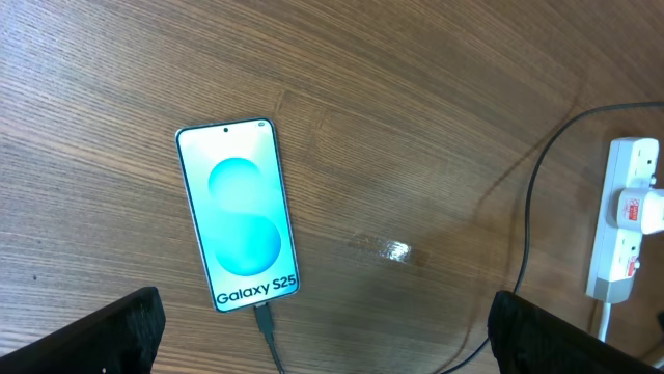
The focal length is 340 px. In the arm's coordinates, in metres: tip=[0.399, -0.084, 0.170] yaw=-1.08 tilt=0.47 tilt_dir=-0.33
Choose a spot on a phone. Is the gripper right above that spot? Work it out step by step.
Phone: pixel (229, 150)
Spot straight below the gripper: (252, 200)
Offset right in the image: about -0.015 m
Offset up in the image: about 0.039 m
Image right, in the arm's axes = (cos(yaw), sin(yaw)) = (cos(-1.08), sin(-1.08)) = (0.471, -0.882)
Image up, in the arm's axes = (-sin(yaw), cos(yaw)) = (0.882, 0.471)
Move = offset right * image right + offset up * image up = -0.015 * (0.471, -0.882) + 0.039 * (0.882, 0.471) = (0.027, 0.032) m
New position = tip + move = (0.399, -0.084) + (0.027, 0.032) = (0.426, -0.052) m
Distance to move = sqrt(0.027^2 + 0.032^2) = 0.042 m
Lined up (within 0.02 m)? 0.042 >= 0.02, so no
